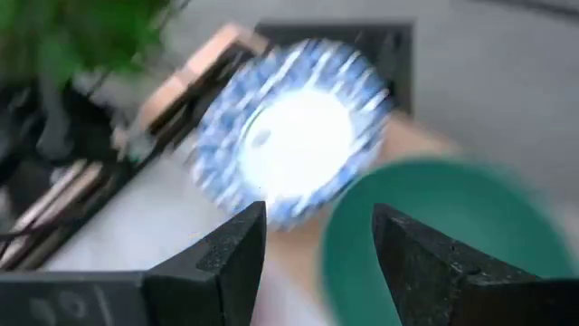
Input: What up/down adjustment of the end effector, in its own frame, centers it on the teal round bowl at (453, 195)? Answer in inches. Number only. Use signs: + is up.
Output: -2.3
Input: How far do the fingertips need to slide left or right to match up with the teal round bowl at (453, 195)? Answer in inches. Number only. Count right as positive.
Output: 5.2
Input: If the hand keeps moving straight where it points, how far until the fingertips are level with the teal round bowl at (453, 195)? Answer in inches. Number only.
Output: 5.3
